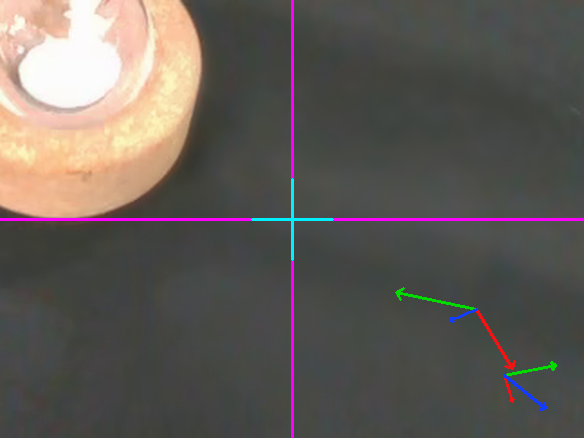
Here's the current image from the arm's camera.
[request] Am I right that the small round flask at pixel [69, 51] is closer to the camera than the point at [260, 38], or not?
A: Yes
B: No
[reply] A
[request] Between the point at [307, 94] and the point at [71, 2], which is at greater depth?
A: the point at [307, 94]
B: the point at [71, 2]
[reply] A
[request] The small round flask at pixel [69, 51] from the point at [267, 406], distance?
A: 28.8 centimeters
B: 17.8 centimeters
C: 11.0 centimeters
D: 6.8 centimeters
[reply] C
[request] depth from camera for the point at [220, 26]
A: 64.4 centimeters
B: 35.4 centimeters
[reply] B
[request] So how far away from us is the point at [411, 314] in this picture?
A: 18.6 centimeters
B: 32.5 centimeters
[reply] B
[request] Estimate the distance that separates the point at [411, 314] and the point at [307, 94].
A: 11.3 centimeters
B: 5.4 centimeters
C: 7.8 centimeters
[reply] C
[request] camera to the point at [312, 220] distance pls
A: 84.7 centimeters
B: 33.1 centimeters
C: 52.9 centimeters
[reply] B
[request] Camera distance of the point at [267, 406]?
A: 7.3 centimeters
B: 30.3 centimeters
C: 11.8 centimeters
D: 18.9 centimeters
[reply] B
